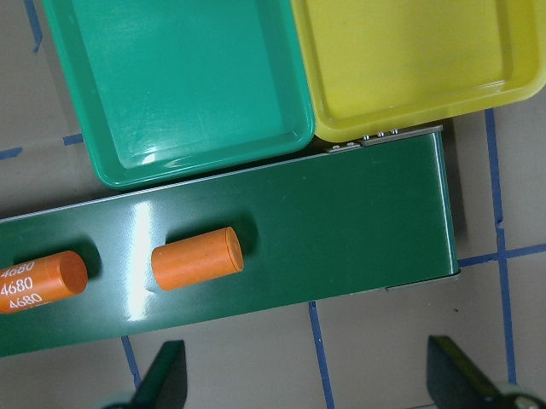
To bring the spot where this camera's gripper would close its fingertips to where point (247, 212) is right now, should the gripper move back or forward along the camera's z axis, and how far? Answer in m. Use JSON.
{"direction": "forward", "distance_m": 0.247}

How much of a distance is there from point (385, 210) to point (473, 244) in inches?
6.04

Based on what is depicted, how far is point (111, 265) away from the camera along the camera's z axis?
42.1 centimetres

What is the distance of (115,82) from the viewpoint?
1.461 ft

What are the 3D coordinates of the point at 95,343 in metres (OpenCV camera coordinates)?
(-0.237, 0.184, 0.509)

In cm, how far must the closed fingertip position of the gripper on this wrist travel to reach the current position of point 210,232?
25.7

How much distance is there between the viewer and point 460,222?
47.3 centimetres

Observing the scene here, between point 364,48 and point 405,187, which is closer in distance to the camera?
point 405,187

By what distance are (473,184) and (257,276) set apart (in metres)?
0.28

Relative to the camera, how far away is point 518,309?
1.623 ft

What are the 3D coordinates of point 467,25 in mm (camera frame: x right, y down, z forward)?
(206, -192, 428)

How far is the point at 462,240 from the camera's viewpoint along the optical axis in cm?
47.7

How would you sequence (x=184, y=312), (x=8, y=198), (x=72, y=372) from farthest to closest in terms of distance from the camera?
(x=72, y=372)
(x=8, y=198)
(x=184, y=312)

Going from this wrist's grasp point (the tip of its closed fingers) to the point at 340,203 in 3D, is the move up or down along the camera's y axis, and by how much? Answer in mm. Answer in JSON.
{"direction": "up", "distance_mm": 59}

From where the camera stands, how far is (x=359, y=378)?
51.5cm

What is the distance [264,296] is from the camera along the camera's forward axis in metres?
0.42

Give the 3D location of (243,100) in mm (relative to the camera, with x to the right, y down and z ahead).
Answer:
(-39, -115, 443)

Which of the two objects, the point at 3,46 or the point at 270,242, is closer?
the point at 270,242

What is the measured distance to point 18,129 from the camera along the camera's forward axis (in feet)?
1.51

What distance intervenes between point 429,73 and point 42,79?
438 millimetres

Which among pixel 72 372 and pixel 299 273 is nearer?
pixel 299 273

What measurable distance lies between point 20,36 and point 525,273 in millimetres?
657

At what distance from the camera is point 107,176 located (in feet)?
1.46

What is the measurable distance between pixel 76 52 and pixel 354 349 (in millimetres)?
484

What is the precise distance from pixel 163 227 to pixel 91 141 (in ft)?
0.43

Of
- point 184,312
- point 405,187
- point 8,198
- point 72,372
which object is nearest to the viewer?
point 405,187

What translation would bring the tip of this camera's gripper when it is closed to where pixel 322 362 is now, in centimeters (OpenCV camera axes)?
(4.6, 14.9, 35.1)
